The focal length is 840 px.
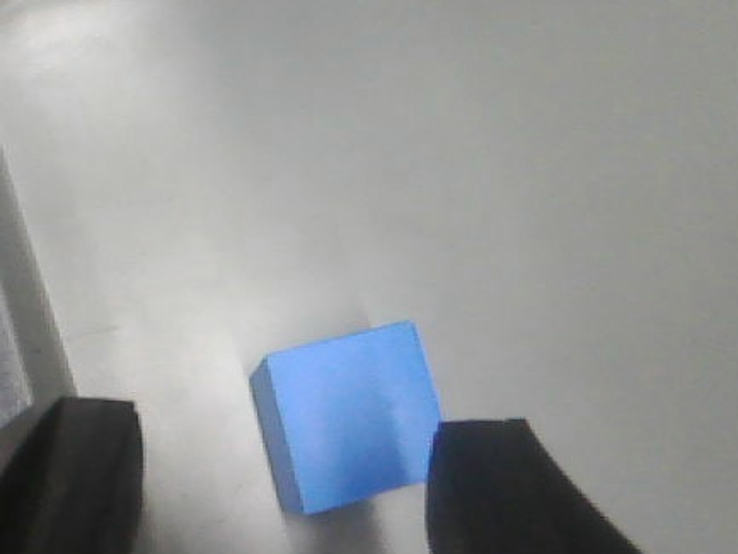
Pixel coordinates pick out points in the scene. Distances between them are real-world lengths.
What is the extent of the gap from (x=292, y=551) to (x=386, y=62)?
0.139 metres

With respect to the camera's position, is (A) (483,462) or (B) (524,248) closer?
(A) (483,462)

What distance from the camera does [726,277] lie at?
0.267 m

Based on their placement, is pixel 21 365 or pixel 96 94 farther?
pixel 96 94

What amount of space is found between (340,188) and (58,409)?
136 millimetres

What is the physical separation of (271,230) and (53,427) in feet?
0.407

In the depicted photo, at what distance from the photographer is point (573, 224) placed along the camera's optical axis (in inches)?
10.14

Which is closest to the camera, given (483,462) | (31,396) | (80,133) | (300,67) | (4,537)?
(4,537)

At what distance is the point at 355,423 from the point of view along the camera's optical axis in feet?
0.616

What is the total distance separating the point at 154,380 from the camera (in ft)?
0.680

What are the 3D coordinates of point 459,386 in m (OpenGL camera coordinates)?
(0.024, -0.030, -0.235)

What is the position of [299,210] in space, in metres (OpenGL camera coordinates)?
(-0.019, 0.018, -0.230)

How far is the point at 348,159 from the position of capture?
0.238m

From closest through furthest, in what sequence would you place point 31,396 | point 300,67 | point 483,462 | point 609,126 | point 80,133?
point 483,462, point 31,396, point 80,133, point 300,67, point 609,126

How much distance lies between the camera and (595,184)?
26.2cm

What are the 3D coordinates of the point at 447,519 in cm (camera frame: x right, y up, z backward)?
(0.9, -3.0, -10.6)

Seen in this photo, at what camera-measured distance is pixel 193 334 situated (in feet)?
0.700

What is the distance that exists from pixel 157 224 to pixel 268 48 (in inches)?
2.40

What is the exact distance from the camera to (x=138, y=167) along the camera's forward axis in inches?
8.59

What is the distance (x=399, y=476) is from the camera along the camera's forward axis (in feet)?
0.613

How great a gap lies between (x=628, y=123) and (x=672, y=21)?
0.140ft

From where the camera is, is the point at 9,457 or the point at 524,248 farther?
the point at 524,248

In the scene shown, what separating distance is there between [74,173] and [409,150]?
0.310 feet
